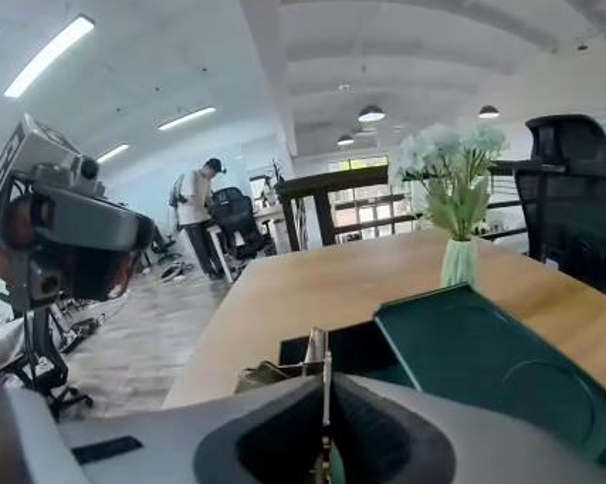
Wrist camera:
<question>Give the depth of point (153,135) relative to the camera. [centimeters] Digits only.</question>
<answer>472</answer>
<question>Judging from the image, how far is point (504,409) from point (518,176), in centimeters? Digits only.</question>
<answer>100</answer>
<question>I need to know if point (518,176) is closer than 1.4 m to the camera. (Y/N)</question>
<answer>Y</answer>
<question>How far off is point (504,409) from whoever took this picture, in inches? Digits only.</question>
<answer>3</answer>
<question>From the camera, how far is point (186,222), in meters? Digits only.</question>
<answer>2.68</answer>
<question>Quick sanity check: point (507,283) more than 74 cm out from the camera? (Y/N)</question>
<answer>N</answer>
